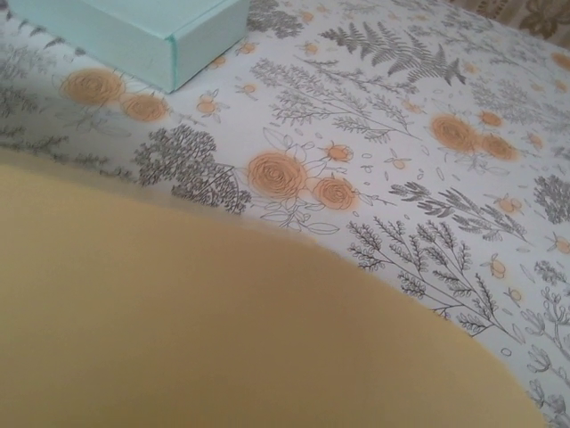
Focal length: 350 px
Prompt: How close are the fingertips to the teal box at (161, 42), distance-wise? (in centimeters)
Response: It measures 21.7 cm.

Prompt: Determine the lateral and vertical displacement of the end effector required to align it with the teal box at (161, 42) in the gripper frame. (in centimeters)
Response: The gripper should go 8.3 cm to the left and 7.8 cm up.

